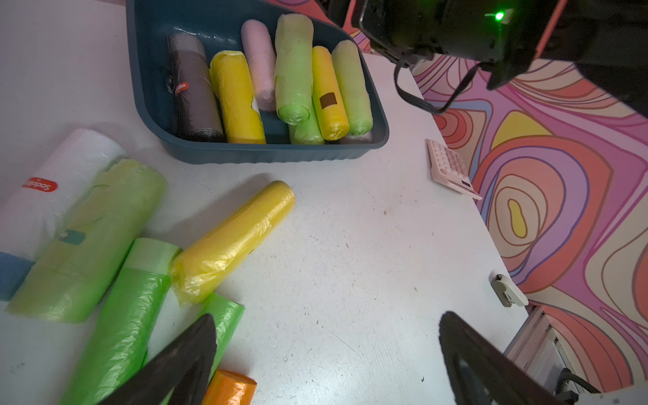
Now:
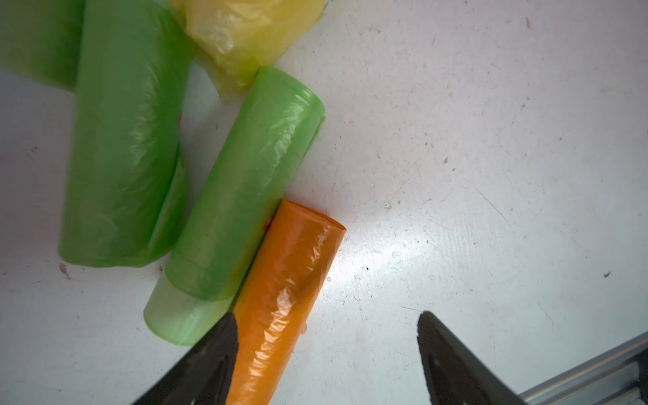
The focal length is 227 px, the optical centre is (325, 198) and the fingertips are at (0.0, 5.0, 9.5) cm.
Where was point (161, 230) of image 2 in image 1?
out of view
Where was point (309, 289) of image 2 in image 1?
out of view
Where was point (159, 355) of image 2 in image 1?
out of view
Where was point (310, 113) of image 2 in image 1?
[237, 311]
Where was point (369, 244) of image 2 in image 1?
[273, 391]
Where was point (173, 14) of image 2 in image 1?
[170, 276]
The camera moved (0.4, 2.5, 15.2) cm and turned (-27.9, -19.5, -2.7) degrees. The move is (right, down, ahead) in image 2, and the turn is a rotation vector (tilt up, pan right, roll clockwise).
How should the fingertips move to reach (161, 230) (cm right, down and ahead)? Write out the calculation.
Match in image 1: out of view, so can't triangulate
Depth by eye ≈ 12.3 cm
Right of the camera = (x − centre x) × depth / focal length = (161 − 325) × 12.3 / 227 = -8.9 cm
Down from the camera = (y − centre y) × depth / focal length = (230 − 198) × 12.3 / 227 = 1.7 cm
From the fingertips = (right, down, depth) − fingertips = (-8.9, 1.7, 12.3) − (0.0, 5.0, 9.5) = (-8.9, -3.3, 2.8) cm
Is that point where the fingertips would close? no
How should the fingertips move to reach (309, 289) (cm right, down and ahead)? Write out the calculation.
Match in image 1: out of view, so can't triangulate
Depth by eye ≈ 13.1 cm
Right of the camera ≈ -0.9 cm
Down from the camera ≈ 4.9 cm
From the fingertips = (right, down, depth) − fingertips = (-0.9, 4.9, 13.1) − (0.0, 5.0, 9.5) = (-0.9, -0.1, 3.6) cm
Is that point where the fingertips would close? no
